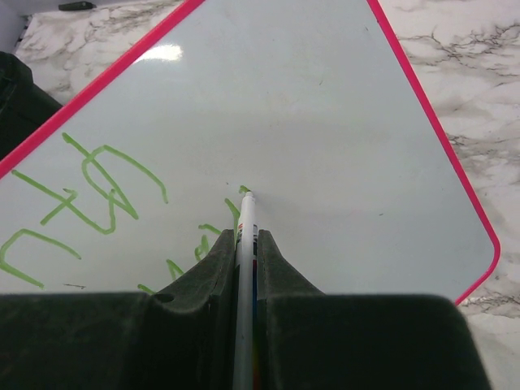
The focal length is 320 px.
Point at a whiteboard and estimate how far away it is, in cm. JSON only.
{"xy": [291, 101], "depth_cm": 18.1}
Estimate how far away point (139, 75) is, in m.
0.157
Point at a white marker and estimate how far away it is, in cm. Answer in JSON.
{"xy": [242, 373], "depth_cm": 8.0}
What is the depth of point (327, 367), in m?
0.030
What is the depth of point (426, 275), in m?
0.249
